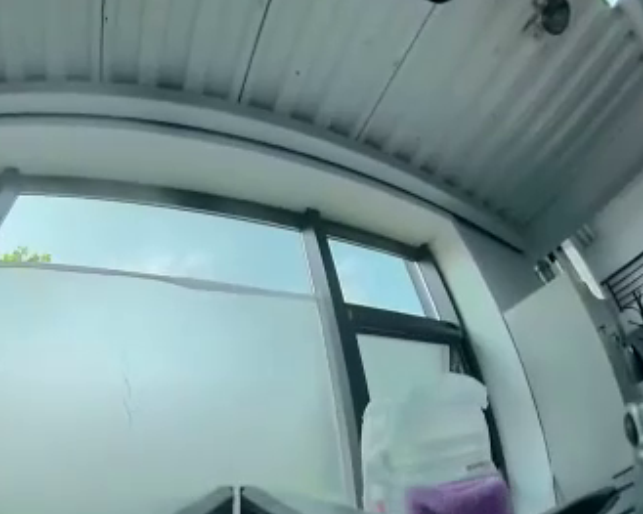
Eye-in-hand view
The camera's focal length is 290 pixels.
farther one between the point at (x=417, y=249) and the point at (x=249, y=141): point at (x=417, y=249)
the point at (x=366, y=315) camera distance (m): 1.44
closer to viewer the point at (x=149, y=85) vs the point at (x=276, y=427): point at (x=276, y=427)
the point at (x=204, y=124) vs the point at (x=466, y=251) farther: point at (x=466, y=251)
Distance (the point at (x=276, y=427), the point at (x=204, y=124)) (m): 1.40
